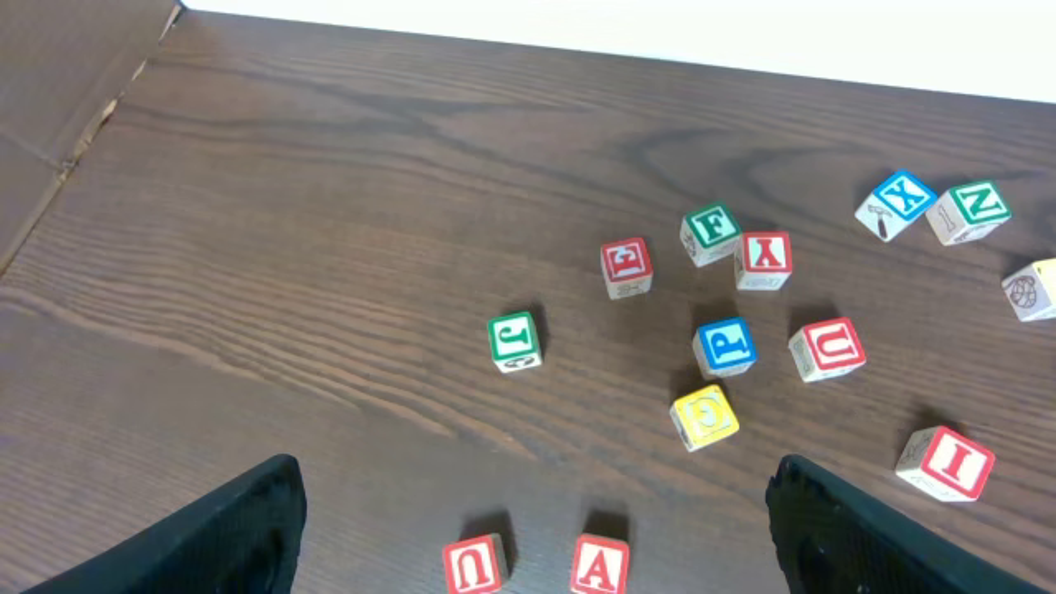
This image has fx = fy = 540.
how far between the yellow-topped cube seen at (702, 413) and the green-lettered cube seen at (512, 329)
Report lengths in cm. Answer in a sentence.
The yellow-topped cube seen at (702, 413) and the green-lettered cube seen at (512, 329) are 13.2cm apart.
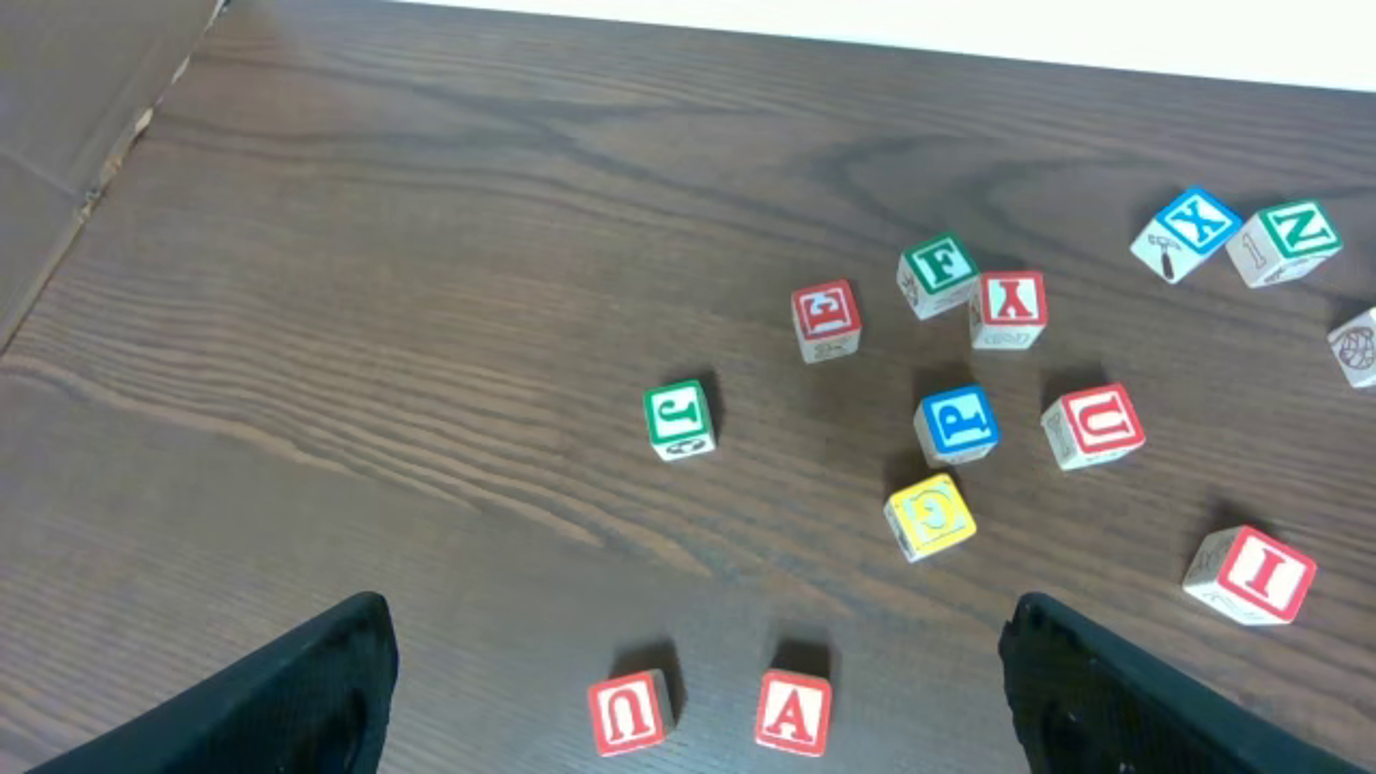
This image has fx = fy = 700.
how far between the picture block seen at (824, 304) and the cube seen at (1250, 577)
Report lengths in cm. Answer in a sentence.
The picture block seen at (824, 304) and the cube seen at (1250, 577) are 22.0cm apart.
